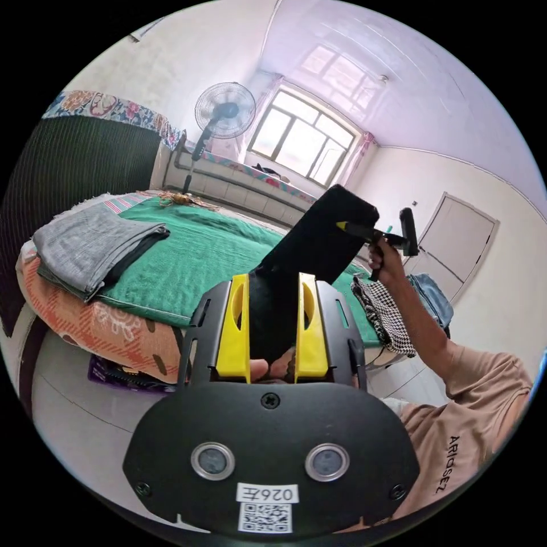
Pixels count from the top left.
Q: So which is further, the point at <386, 155> or the point at <197, 222>?
A: As for the point at <386, 155> and the point at <197, 222>, the farther away is the point at <386, 155>.
Q: What distance is there between the point at <386, 155> and the point at <197, 222>? (Unit: meters)
A: The vector from the point at <386, 155> to the point at <197, 222> has a length of 4.59 m.
Q: Could you work out the distance between the point at <387, 205> and the point at <192, 264>? (Unit: meters)
A: The 3D distance between the point at <387, 205> and the point at <192, 264> comes to 3.71 m.
